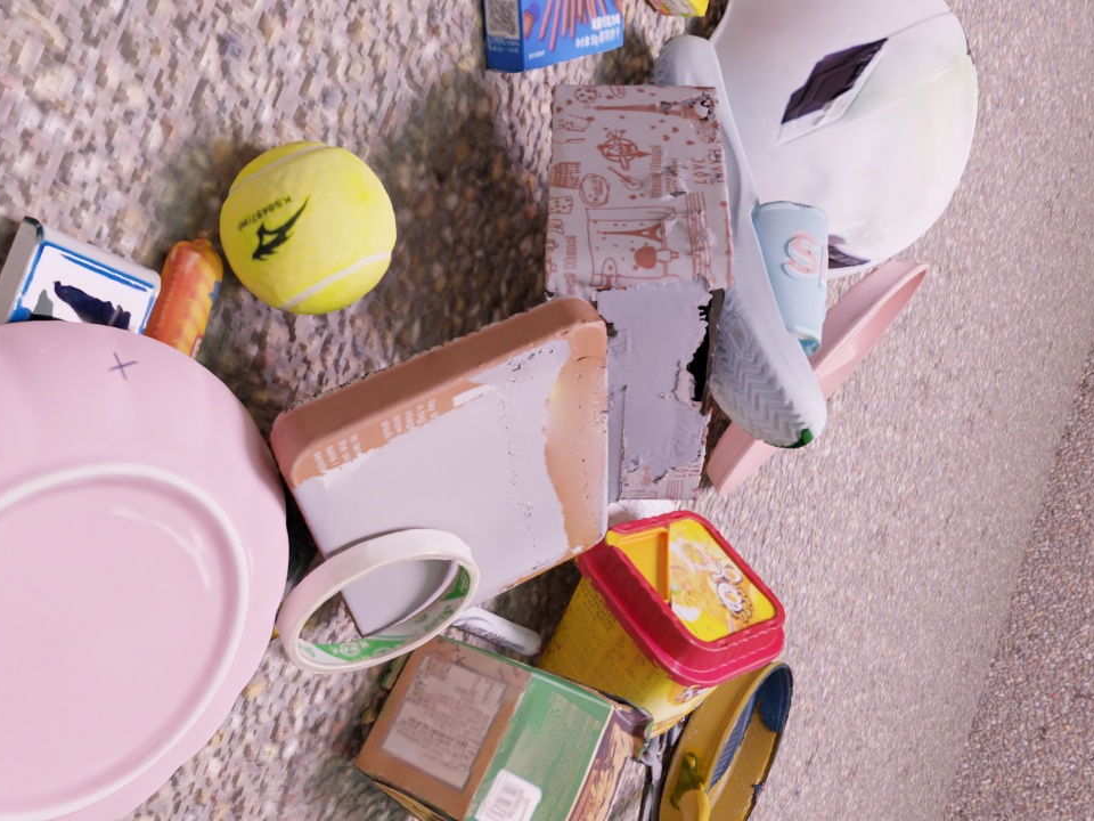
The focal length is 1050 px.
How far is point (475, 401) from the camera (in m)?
0.409
